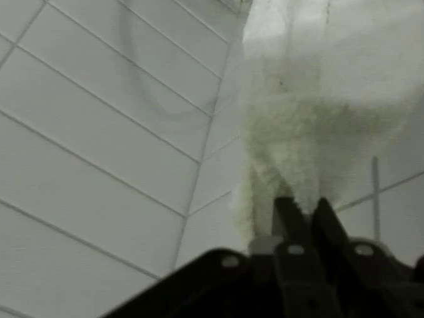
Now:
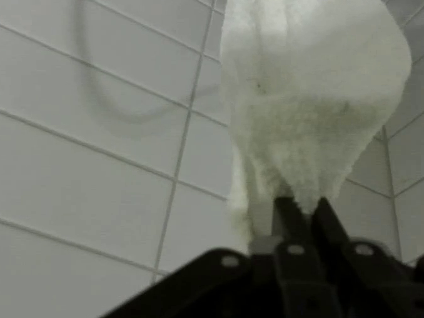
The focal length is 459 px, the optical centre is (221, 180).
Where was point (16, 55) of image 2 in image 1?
out of view
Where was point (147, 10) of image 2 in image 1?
out of view
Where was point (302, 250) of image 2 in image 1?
on the gripper
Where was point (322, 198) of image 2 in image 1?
on the gripper
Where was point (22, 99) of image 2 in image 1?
out of view
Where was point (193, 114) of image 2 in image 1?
out of view
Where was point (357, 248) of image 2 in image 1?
on the gripper
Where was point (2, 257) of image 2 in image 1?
out of view
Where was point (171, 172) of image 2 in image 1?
out of view
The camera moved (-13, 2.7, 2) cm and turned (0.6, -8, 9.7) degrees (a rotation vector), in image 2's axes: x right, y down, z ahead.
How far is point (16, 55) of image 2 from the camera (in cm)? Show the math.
Match in image 1: out of view, so can't triangulate
Estimated depth: about 33.9 cm
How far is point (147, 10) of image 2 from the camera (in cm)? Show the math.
Match in image 1: out of view, so can't triangulate
Estimated depth: about 42.8 cm
